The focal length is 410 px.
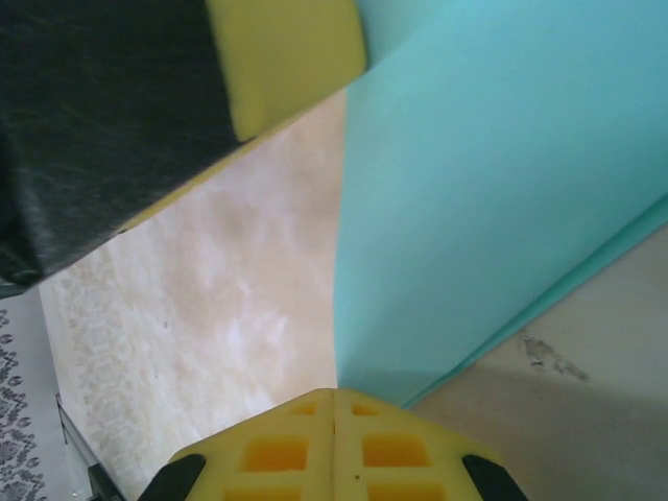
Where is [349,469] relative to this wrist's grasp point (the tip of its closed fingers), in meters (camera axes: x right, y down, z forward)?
(0.002, -0.004, -0.033)

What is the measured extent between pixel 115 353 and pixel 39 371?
0.335m

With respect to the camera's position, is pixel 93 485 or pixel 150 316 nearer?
pixel 150 316

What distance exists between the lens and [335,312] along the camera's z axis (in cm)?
10.8

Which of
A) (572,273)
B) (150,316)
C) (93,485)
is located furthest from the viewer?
(93,485)

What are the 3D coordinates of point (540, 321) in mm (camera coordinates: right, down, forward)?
(36, 12, 71)

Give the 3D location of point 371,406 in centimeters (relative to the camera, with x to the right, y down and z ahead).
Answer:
(0.7, 3.0, 8.1)

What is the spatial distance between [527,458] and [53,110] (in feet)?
0.302

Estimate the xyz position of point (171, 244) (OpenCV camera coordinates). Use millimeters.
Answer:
(-72, -5, 181)

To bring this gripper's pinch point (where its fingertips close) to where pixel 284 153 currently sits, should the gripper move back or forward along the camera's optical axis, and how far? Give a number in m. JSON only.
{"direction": "forward", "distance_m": 0.020}

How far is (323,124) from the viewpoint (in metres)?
0.101

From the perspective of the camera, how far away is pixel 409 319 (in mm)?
91

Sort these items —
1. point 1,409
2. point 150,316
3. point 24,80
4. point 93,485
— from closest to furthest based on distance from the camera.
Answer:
1. point 24,80
2. point 150,316
3. point 93,485
4. point 1,409

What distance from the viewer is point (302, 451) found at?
0.231ft

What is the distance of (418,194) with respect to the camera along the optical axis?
0.277 ft

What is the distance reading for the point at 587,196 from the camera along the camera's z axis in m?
0.063

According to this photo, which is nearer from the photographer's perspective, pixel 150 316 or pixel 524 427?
pixel 524 427

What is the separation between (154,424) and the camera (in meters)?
0.243

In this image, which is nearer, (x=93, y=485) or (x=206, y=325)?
(x=206, y=325)

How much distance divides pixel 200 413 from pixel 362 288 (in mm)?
128

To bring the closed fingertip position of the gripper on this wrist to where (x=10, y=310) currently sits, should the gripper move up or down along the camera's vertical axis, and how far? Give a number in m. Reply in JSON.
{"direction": "down", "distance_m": 0.033}

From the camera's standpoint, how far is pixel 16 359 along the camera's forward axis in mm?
503

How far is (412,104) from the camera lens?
82 mm

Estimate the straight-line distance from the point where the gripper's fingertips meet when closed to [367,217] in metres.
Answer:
0.045

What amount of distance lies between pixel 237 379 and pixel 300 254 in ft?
0.220

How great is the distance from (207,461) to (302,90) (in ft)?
0.195

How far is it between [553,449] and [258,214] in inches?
3.77
